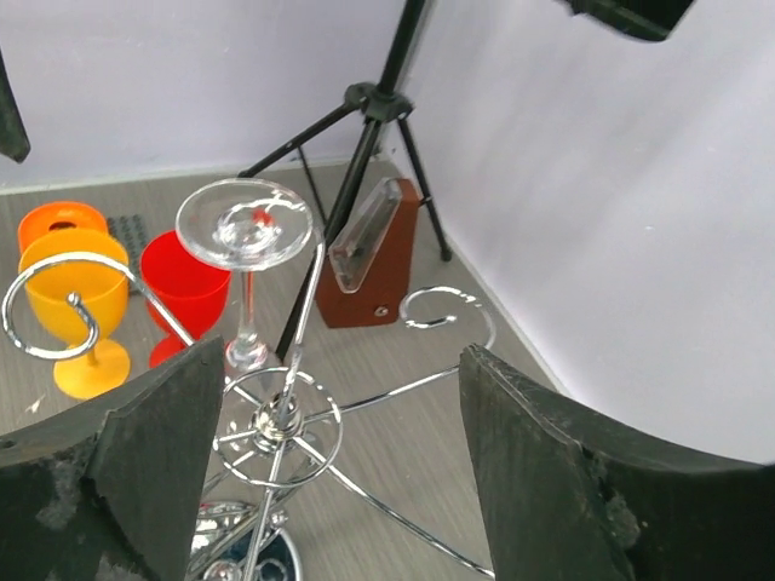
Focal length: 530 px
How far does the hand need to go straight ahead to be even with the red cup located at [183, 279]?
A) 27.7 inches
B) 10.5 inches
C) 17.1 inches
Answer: B)
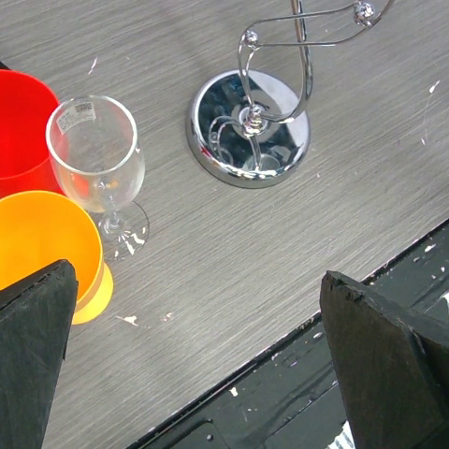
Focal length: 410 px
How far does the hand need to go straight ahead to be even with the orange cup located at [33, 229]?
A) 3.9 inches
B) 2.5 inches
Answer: A)
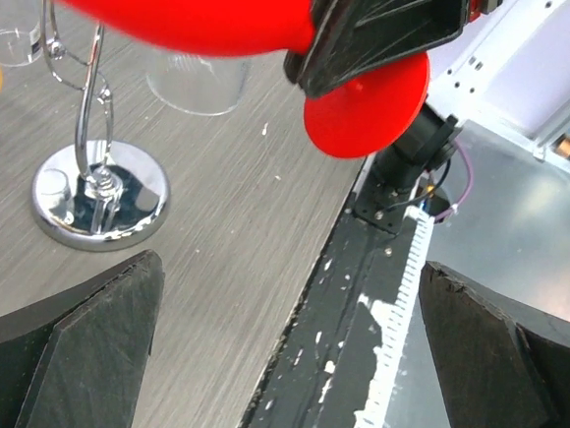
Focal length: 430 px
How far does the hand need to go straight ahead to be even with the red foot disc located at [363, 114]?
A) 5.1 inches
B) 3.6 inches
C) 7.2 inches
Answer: B)
